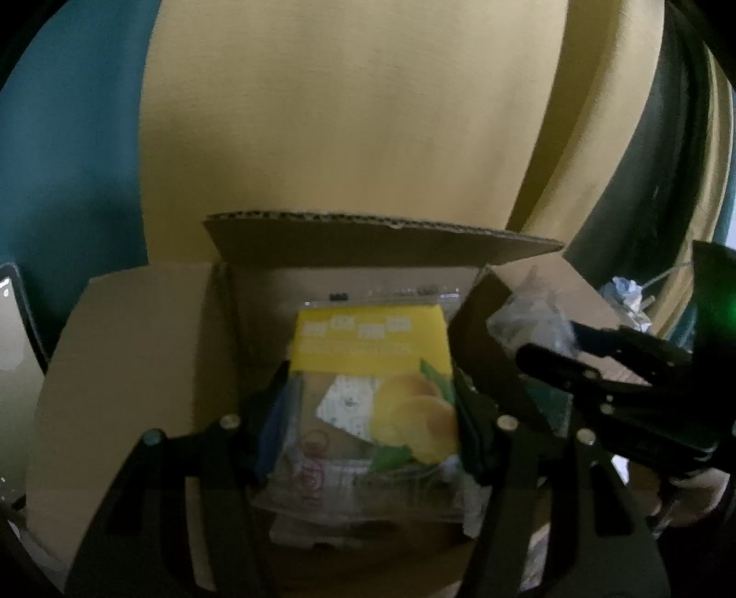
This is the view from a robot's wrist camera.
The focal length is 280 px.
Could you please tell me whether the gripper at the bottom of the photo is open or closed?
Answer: The gripper is open, with its two fingers apart on either side of the package.
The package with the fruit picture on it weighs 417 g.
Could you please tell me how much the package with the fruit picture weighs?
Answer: The package with the fruit picture weighs 417 g.
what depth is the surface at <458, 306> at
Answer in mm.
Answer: Depth: 319 millimeters.
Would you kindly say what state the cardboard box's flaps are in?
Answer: Open, folded outward
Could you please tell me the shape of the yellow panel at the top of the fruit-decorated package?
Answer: Roughly rectangular
